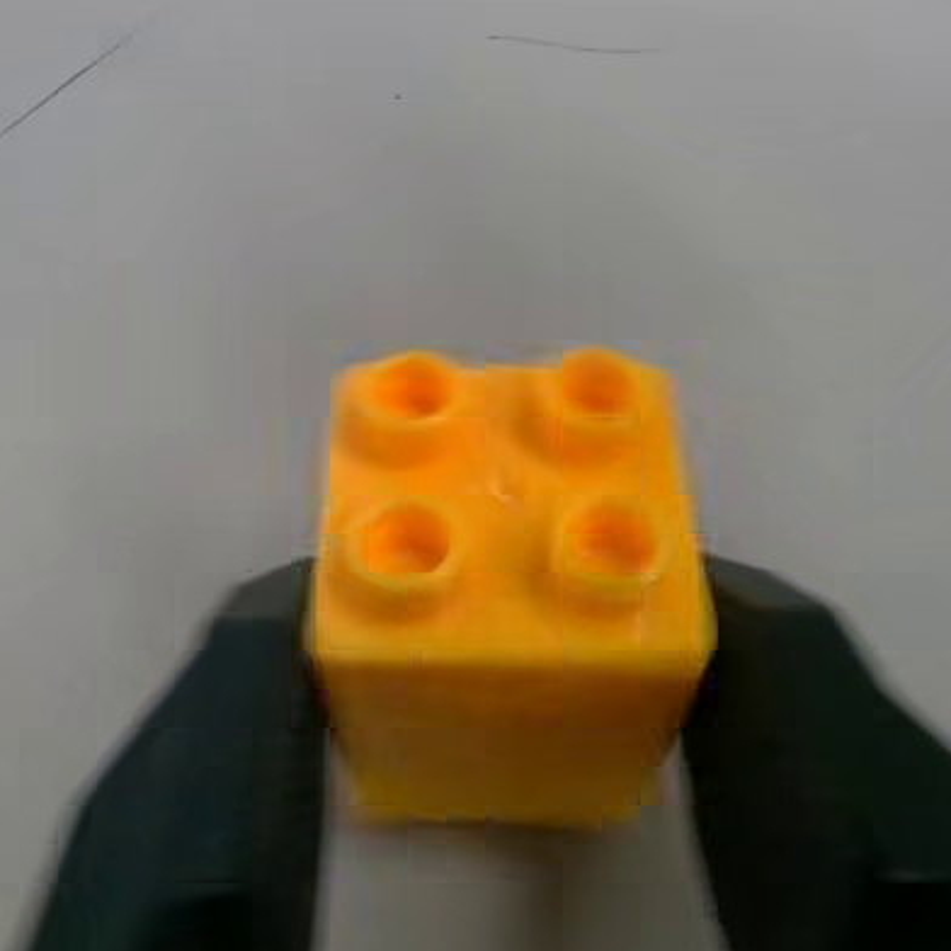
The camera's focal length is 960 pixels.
Operator: Does the yellow-orange cube at column 513, row 631 stretch wider than 0.01 m? (Y/N)
Robot: Y
Operator: how far away is the yellow-orange cube at column 513, row 631 from the camera in this shot
Robot: 0.076 m
Operator: How long would the yellow-orange cube at column 513, row 631 be if I held it up to a ruler?
Robot: 0.045 m
